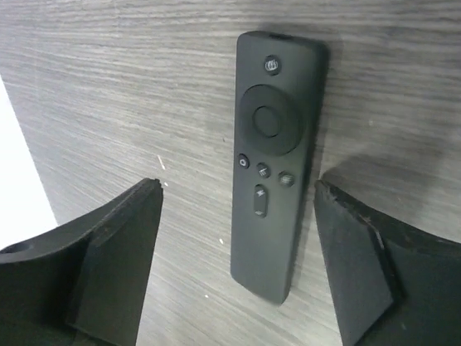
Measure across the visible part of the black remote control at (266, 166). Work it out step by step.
Physical span: about 3.7 cm
Opposite edges: (234, 161), (309, 174)
Span in pixels = sqrt((309 - 234)^2 + (174 - 161)^2) = 76 px
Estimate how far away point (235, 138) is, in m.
0.156
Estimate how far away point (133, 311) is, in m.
0.108
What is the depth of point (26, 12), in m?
0.261
